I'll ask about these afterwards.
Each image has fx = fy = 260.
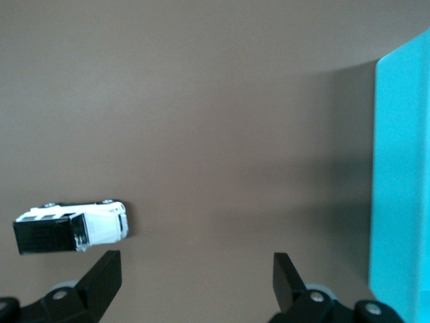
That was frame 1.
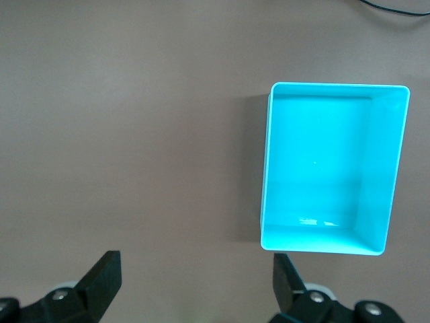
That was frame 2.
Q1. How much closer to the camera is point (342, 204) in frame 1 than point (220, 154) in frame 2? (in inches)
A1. 10.0in

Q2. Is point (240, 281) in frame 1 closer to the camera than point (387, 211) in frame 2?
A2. yep

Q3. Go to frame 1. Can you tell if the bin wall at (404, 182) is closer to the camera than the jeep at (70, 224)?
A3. yep

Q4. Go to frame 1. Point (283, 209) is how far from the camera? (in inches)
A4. 13.2in

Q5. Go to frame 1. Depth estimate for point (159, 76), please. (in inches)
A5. 12.4in

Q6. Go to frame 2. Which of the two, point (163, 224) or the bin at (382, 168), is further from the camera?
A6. point (163, 224)

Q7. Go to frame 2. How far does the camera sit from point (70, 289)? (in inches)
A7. 4.3in

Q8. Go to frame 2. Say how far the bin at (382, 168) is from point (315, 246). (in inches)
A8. 8.1in

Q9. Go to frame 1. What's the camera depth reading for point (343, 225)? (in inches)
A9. 13.2in

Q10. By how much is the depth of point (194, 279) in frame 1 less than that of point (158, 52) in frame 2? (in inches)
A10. 7.7in

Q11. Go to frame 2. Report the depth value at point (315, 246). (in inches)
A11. 20.6in

